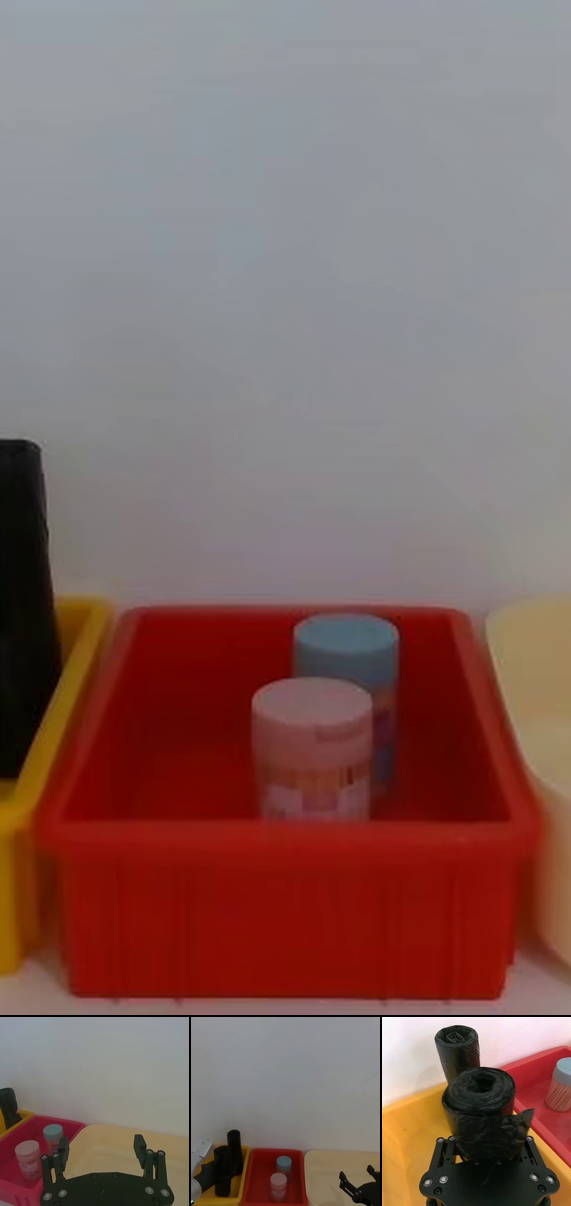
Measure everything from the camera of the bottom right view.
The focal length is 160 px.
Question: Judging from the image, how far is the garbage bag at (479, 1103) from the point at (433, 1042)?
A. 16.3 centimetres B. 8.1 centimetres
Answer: A. 16.3 centimetres

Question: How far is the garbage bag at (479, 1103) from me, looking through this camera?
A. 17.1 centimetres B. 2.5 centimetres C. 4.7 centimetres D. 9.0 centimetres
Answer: D. 9.0 centimetres

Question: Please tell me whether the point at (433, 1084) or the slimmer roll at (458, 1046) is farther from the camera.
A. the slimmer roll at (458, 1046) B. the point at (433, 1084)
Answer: B. the point at (433, 1084)

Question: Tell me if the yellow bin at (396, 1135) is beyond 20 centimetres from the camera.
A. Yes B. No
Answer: A. Yes

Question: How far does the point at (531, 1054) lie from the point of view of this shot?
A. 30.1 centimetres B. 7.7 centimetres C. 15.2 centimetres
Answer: A. 30.1 centimetres

